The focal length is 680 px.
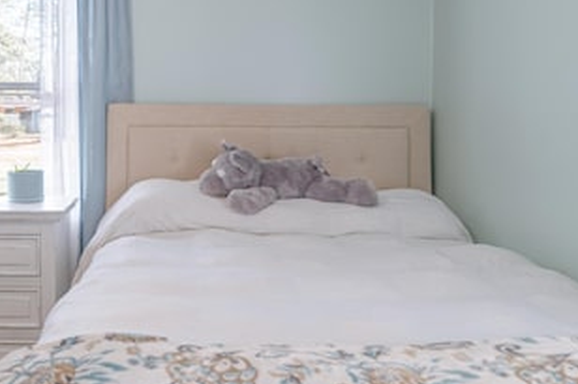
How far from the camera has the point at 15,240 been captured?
278 centimetres

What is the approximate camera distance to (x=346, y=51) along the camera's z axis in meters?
3.39

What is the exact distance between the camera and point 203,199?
9.27ft

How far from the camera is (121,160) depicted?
3183 millimetres

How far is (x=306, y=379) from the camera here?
1.16 metres

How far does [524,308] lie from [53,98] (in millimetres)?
2330

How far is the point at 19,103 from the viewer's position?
322 cm

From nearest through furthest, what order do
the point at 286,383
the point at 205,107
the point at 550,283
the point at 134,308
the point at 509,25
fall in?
the point at 286,383
the point at 134,308
the point at 550,283
the point at 509,25
the point at 205,107

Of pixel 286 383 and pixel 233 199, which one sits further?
pixel 233 199

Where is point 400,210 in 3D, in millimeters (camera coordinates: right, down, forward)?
(441, 68, 2931)

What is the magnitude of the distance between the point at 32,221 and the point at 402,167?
1743 millimetres

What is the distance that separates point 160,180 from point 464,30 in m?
1.49

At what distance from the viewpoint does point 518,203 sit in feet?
8.84

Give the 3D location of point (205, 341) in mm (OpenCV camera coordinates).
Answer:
(-180, 313, 1453)

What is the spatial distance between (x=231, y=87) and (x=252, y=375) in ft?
7.61

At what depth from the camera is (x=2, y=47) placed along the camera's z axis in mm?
3169

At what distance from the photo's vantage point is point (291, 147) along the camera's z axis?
10.8ft

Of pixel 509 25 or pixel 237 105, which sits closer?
pixel 509 25

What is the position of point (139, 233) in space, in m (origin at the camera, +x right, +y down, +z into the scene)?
(-0.60, 0.17, 2.68)

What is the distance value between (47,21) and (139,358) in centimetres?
247

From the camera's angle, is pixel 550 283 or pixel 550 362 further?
pixel 550 283

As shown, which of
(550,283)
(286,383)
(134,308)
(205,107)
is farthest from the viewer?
(205,107)

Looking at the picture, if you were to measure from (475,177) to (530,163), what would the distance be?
47 centimetres
